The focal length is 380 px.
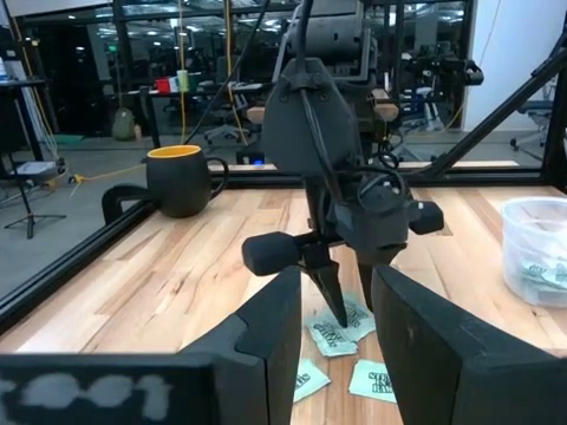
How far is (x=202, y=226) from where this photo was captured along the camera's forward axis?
0.612 metres

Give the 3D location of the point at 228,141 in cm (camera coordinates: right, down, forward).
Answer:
(-53.1, -69.7, 378.3)

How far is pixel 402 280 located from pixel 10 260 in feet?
9.379

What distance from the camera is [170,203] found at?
2.076ft

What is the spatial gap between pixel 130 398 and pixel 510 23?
4165 mm

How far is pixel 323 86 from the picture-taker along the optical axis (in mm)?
248

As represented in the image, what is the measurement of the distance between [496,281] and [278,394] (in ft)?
1.388

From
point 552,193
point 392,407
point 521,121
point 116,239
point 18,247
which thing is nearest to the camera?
point 392,407

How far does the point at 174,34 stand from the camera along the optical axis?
4085 mm

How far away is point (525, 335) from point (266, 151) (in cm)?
28.4

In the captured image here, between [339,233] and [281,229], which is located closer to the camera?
[339,233]

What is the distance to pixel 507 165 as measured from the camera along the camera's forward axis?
2.507ft

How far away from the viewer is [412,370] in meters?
0.076

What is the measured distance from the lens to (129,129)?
4.539 metres

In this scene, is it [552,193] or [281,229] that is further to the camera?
[552,193]

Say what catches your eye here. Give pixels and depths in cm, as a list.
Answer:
- loose group (337, 337): 34.8 cm
- yellow-and-black mug (180, 178): 62.3 cm

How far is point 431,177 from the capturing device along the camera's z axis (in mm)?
726

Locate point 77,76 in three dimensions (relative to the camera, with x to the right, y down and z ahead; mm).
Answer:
(-2276, -1509, 4353)
